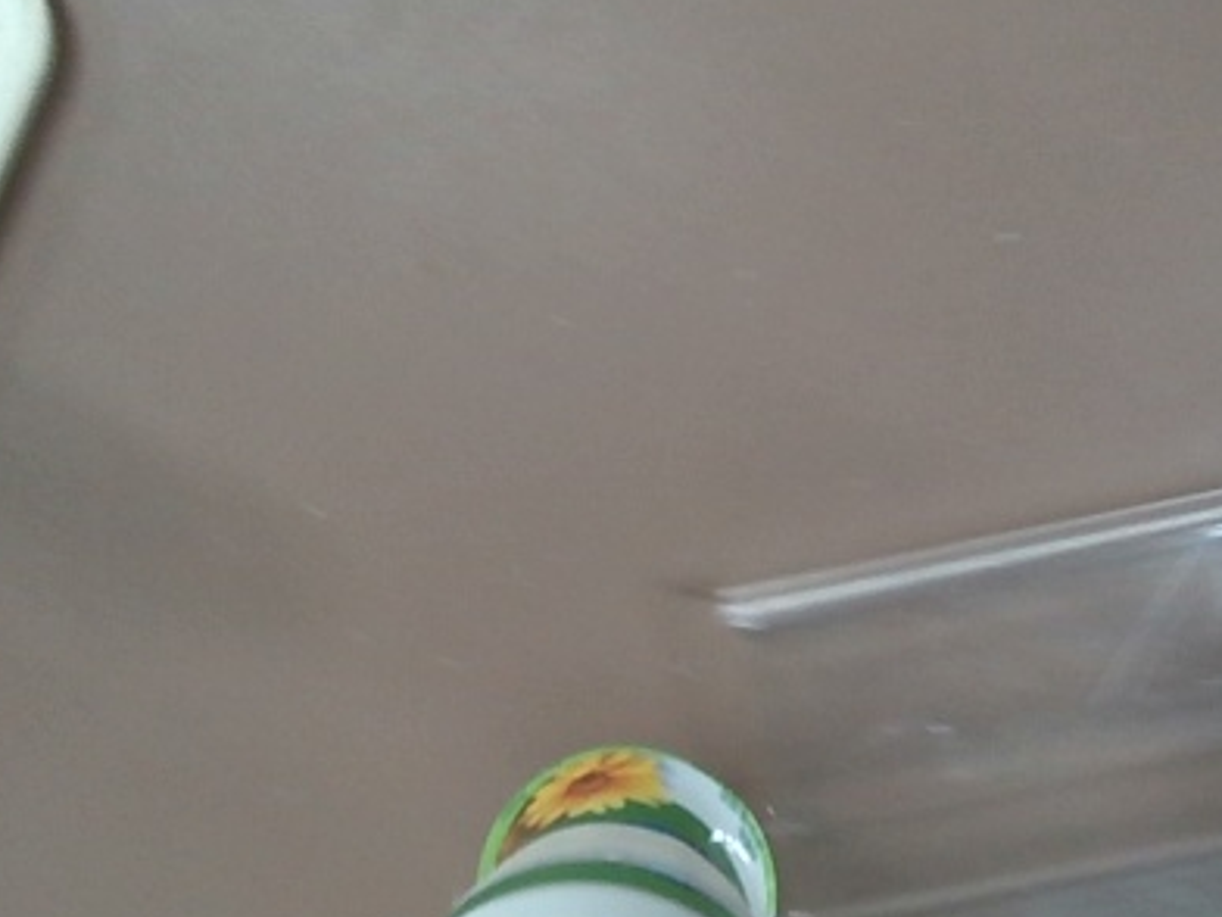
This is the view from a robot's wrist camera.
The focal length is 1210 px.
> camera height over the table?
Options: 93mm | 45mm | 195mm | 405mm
405mm
